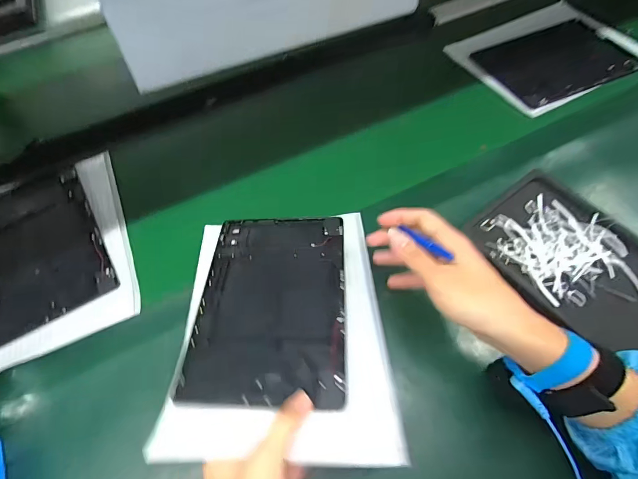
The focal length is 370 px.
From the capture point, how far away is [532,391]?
31.5cm

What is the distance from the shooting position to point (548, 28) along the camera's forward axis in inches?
26.75

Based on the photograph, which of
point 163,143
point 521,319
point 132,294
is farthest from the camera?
point 163,143

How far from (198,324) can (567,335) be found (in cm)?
32.6

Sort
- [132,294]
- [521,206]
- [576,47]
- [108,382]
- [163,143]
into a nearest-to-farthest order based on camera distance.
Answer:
[108,382] → [132,294] → [521,206] → [163,143] → [576,47]

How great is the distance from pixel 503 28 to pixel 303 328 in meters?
0.636

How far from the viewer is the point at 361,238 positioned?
0.441 metres

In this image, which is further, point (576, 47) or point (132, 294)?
point (576, 47)

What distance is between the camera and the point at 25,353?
373 mm

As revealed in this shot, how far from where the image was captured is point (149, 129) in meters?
0.553

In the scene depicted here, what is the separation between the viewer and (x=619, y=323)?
42.4 centimetres

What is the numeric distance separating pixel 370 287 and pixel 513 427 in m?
0.191

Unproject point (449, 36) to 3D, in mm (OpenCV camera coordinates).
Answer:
(222, -350, 667)

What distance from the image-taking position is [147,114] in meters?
0.551

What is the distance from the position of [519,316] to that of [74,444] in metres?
0.422

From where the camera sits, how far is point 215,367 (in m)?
0.336

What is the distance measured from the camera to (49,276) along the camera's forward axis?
0.428m

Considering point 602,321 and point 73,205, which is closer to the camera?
point 602,321

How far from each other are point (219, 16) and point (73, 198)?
313 mm

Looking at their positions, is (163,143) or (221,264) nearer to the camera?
(221,264)

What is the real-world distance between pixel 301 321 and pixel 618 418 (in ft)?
0.856

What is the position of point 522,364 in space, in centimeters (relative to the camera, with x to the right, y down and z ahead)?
(16.7, 10.5, 31.7)

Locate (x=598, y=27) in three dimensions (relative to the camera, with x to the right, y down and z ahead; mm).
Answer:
(489, -372, 701)
